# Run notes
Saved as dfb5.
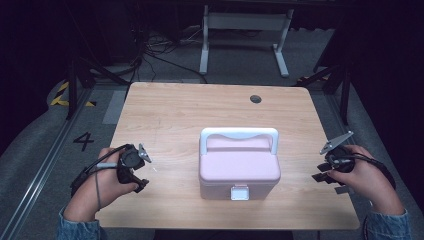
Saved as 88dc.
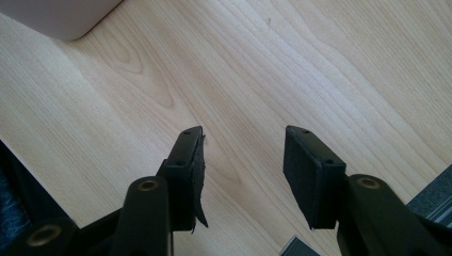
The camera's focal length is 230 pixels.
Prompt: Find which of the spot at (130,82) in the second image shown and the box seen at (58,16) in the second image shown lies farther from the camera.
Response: the spot at (130,82) in the second image shown

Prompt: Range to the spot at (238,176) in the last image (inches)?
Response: 7.2 inches

